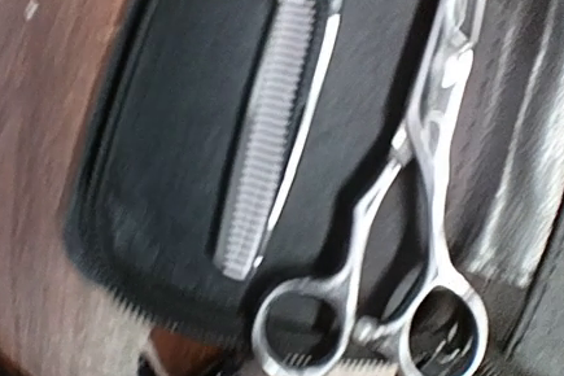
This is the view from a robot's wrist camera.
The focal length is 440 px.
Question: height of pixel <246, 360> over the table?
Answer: 0 millimeters

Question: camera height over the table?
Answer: 103 millimeters

